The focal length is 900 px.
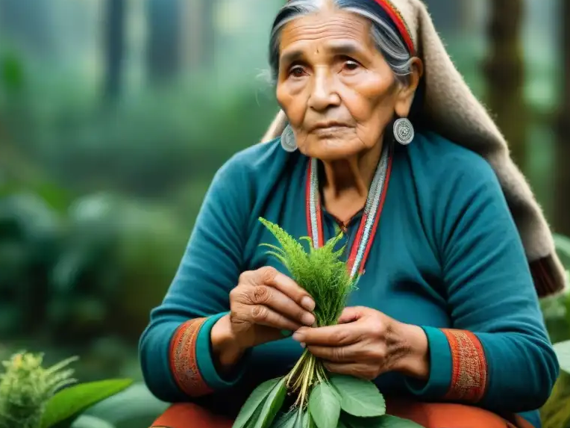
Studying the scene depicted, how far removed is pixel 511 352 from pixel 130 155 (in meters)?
6.96

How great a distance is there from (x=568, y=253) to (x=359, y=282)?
5.11ft

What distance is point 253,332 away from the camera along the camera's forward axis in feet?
7.38

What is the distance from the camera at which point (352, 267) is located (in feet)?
8.01

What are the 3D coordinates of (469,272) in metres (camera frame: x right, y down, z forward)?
(0.49, 0.15, 2.39)

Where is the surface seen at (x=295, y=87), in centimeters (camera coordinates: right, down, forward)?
(3, -34, 246)

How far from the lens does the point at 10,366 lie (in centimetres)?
296

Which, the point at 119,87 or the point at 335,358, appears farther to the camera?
the point at 119,87

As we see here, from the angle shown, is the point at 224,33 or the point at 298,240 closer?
the point at 298,240

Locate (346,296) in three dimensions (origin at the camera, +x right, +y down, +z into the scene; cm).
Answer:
(15, 20, 225)

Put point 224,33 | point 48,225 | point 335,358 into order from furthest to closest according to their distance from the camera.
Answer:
1. point 224,33
2. point 48,225
3. point 335,358

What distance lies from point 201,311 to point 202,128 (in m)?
6.67

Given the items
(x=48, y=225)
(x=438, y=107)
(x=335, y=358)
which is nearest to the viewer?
(x=335, y=358)

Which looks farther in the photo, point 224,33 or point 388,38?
point 224,33

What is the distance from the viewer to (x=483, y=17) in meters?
11.8

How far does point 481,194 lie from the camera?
8.09 ft

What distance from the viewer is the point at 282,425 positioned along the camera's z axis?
7.37 ft

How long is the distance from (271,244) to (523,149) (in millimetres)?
3334

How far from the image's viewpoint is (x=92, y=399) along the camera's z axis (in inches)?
116

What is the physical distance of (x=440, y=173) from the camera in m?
2.52

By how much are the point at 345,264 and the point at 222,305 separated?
1.60ft

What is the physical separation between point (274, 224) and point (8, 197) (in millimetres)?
4619

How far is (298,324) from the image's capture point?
2.20 metres
